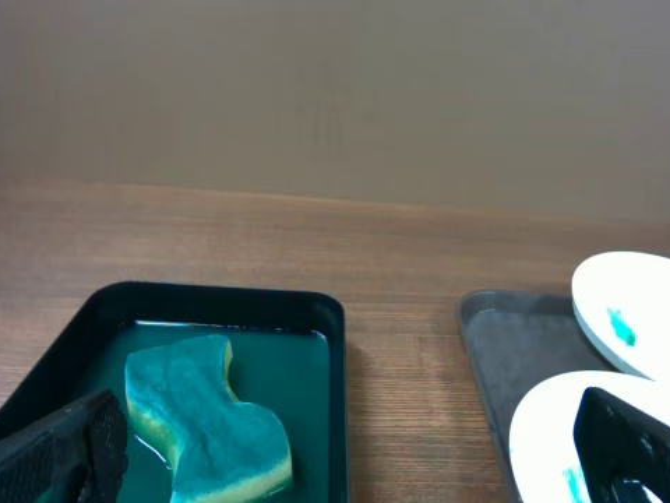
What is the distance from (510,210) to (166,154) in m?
0.465

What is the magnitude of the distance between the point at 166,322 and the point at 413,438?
0.674 ft

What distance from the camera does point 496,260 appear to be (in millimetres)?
500

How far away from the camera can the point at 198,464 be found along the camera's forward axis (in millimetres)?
233

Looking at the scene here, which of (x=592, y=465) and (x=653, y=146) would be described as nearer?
(x=592, y=465)

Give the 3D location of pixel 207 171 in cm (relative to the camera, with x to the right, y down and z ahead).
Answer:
(-16.6, -10.5, 59.8)

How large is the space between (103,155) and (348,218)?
323mm

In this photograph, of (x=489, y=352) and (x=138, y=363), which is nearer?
(x=138, y=363)

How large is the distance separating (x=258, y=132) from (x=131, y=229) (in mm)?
191

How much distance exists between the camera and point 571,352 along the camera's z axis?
37.0 cm

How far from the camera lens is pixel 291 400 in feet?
1.004

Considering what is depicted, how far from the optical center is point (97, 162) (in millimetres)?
592

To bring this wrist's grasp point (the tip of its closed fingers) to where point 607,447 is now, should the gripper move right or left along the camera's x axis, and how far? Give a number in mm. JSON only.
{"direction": "right", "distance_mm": 48}

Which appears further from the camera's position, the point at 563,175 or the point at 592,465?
the point at 563,175

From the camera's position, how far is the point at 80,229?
0.496 metres

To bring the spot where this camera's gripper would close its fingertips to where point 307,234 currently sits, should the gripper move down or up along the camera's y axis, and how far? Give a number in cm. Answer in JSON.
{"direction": "up", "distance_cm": 5.4}

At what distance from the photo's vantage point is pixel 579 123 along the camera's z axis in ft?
1.836

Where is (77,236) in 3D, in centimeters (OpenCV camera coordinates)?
(-27.0, -1.5, 48.3)

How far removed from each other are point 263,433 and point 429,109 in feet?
1.431

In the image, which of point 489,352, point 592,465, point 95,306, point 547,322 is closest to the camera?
point 592,465

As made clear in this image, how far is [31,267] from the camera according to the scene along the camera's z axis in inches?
16.91

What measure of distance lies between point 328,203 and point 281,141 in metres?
0.098

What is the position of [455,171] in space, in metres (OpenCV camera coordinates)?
(0.160, -0.106, 0.596)

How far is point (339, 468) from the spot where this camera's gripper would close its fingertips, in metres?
0.179

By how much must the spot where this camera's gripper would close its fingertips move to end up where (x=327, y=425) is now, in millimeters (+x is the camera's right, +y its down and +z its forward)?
(-7, 77, 195)

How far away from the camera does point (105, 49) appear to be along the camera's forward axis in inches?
20.47

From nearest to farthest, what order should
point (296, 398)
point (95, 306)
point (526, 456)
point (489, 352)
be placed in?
point (526, 456) → point (296, 398) → point (95, 306) → point (489, 352)
